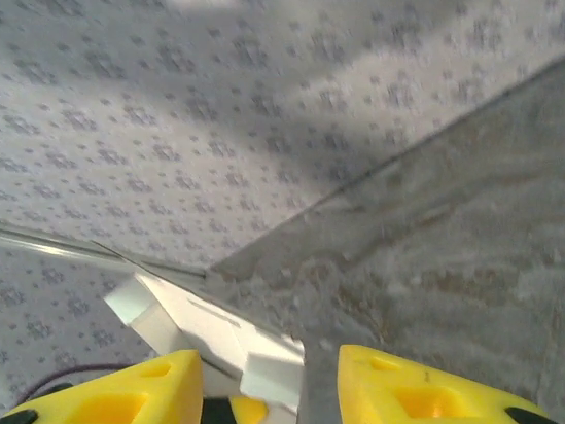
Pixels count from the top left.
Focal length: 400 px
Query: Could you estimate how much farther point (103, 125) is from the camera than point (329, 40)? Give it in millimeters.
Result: 108 millimetres.
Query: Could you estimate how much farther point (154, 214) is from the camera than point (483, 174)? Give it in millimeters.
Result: 276 millimetres.
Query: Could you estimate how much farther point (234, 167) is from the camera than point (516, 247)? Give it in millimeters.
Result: 201 millimetres.
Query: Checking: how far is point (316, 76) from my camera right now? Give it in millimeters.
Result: 495 millimetres.
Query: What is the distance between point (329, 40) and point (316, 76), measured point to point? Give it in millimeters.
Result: 53 millimetres.
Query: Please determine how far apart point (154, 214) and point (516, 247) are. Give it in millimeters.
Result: 612 millimetres.
